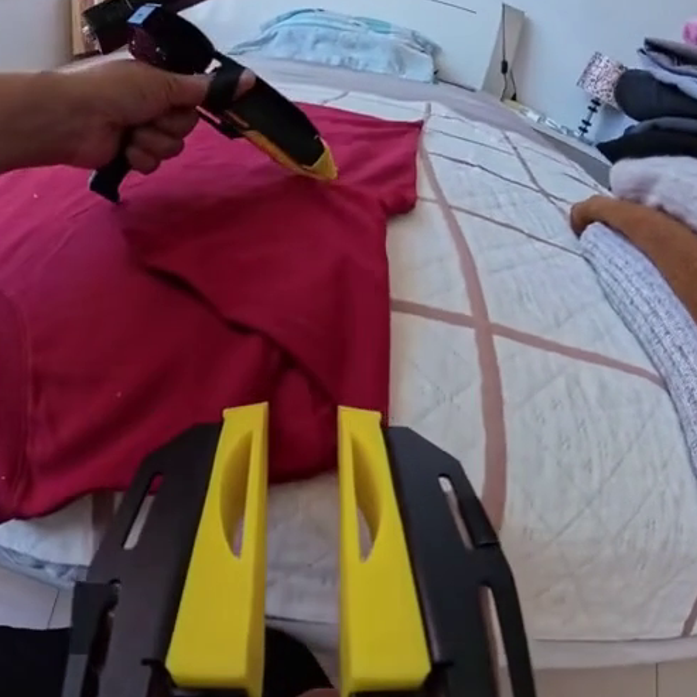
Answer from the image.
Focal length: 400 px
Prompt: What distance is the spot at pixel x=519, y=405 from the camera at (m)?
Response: 0.223 m.

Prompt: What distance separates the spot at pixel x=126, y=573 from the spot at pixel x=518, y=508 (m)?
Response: 0.186 m.

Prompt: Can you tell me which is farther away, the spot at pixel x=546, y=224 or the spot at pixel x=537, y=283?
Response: The spot at pixel x=546, y=224.

